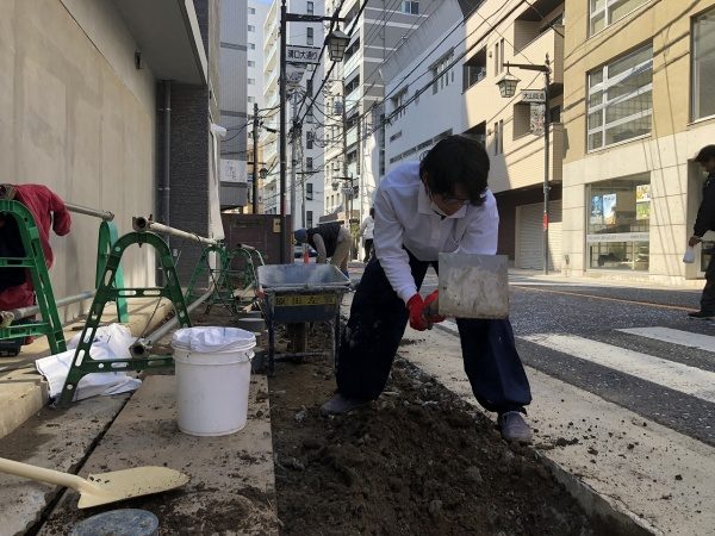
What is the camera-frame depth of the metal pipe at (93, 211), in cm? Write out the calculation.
Edges: (66, 207), (114, 217)
Actual size across the line of sight ≈ 38.9 cm
Apparent size = √((114 − 66)² + (217 − 207)²) = 49 px
Focal length ≈ 570 px
Distance from the camera = focal length × actual size / apparent size = 570 × 38.9 / 49 = 452.5 cm
